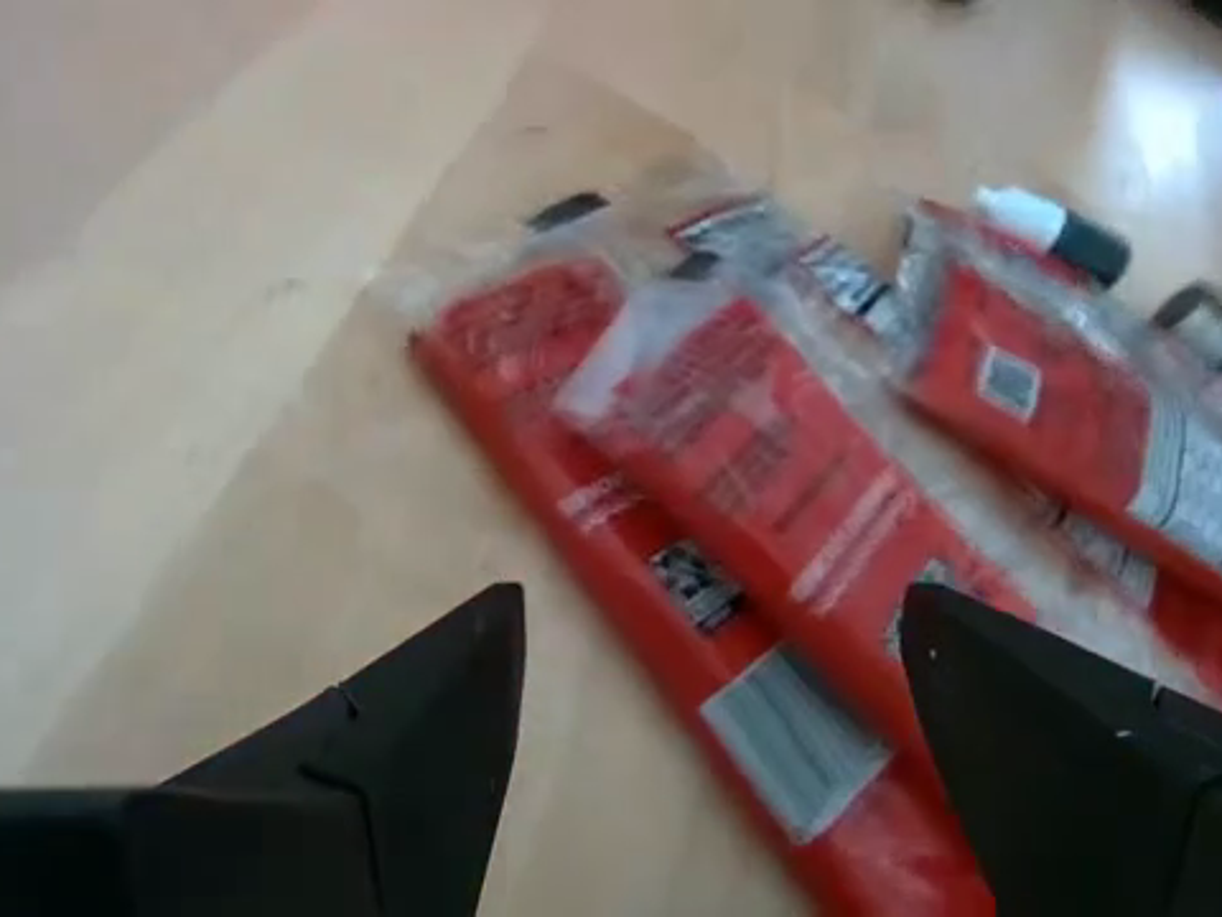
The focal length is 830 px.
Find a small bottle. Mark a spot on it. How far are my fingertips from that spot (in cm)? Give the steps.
Where the fingertips would meet: at (712, 611), depth: about 11.0 cm
Small bottle: at (1017, 212), depth: about 24.5 cm
Forward = object depth - fingertip depth = 24.5 - 11.0 = 13.5 cm
Right of the fingertips: about 10.4 cm
Down from the fingertips: about -9.5 cm
Straight-line distance = sqrt(forward^2 + right^2 + down^2) = sqrt(13.5^2 + 10.4^2 + (-9.5)^2) = 19.5 cm
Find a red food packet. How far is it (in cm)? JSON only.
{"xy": [698, 398], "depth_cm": 15.1}
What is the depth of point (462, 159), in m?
0.183
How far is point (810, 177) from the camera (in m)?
0.227
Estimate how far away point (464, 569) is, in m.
0.142
